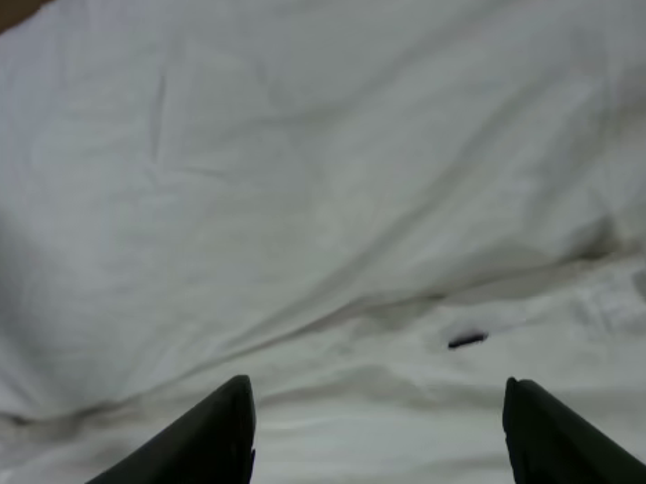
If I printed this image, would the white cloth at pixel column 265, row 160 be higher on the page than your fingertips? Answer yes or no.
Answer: Yes.
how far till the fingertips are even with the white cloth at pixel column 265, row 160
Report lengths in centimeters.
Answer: About 15.1 cm.
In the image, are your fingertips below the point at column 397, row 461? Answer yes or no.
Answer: No.
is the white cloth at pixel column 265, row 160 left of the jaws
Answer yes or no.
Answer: Yes.
